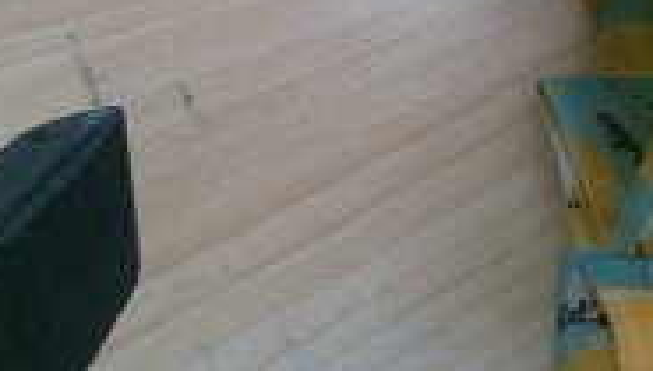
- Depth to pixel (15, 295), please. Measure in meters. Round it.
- 0.07m
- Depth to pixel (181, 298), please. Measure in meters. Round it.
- 0.17m
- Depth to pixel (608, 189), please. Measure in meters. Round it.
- 0.17m
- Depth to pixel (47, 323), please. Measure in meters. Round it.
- 0.08m
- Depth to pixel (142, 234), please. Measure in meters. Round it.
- 0.18m
